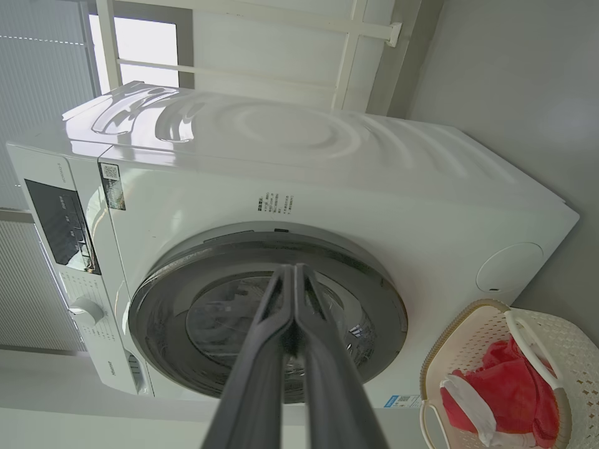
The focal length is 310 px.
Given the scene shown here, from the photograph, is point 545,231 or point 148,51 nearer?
point 545,231

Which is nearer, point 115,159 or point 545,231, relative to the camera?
point 115,159

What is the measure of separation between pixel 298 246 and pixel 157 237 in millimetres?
218

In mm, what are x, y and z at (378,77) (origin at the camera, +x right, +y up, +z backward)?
(311, 590, -1288)

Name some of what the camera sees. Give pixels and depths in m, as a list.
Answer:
- door (384, 312): 0.507 m

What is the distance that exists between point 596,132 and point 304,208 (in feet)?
1.574

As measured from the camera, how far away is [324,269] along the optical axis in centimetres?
45.1

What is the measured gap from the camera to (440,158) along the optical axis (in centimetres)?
61.2

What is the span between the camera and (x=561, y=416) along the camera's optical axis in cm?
32.9

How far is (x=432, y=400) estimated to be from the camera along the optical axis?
0.598 metres

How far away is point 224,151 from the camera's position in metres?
0.468

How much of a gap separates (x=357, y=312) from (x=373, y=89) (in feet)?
3.599

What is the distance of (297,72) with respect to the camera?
1.303 m

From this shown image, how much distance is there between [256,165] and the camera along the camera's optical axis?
0.440 metres

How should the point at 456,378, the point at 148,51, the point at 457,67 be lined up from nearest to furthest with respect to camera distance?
1. the point at 456,378
2. the point at 457,67
3. the point at 148,51

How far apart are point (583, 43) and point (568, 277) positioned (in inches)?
15.53

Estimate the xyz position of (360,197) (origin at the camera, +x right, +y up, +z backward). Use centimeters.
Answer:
(8.2, 3.6, -43.5)

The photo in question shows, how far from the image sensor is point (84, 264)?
0.480 meters
